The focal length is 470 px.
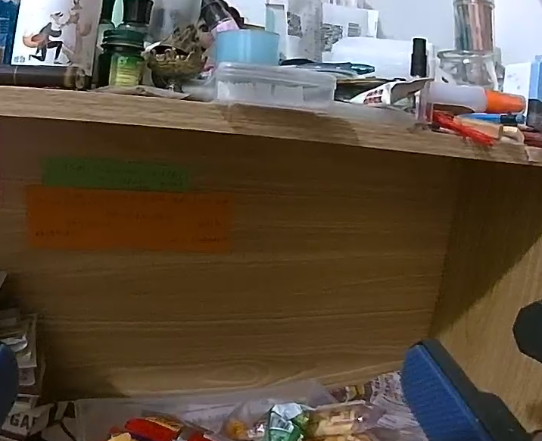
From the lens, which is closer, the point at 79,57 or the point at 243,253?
the point at 79,57

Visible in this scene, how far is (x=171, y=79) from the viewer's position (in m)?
0.28

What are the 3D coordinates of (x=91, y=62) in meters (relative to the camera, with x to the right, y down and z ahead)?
(-0.104, -0.094, 0.249)

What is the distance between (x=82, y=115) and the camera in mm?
213

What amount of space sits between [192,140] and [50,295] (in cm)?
21.5

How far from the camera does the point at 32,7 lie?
0.22 metres

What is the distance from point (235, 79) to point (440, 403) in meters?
0.18

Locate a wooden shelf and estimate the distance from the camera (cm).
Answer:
[136, 100], 22.1 cm

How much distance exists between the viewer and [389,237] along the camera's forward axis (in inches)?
22.71

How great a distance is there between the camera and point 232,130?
0.806 feet

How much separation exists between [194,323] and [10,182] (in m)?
0.25

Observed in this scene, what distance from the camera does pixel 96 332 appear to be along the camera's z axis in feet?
1.50

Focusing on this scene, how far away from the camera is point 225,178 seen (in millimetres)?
478

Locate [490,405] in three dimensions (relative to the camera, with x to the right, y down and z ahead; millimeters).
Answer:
(46, 37, 83)

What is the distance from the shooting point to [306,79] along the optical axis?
234mm

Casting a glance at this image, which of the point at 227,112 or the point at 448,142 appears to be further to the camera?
the point at 448,142

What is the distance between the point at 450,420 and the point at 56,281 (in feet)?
1.40

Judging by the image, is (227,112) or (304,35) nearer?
(227,112)
